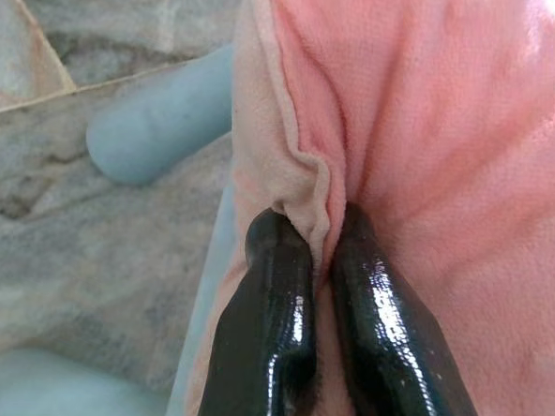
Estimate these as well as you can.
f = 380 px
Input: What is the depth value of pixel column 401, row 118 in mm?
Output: In this image, the depth of pixel column 401, row 118 is roughly 91 mm.
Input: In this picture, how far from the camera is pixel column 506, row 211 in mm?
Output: The distance from the camera to pixel column 506, row 211 comes out to 88 mm.
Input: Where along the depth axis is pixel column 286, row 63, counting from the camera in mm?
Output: The estimated depth of pixel column 286, row 63 from the camera is 80 mm.
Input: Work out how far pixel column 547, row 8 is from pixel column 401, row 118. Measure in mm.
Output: The real-world distance between pixel column 547, row 8 and pixel column 401, row 118 is approximately 53 mm.
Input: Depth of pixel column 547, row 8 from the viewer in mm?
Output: Pixel column 547, row 8 has a depth from the camera of 99 mm.
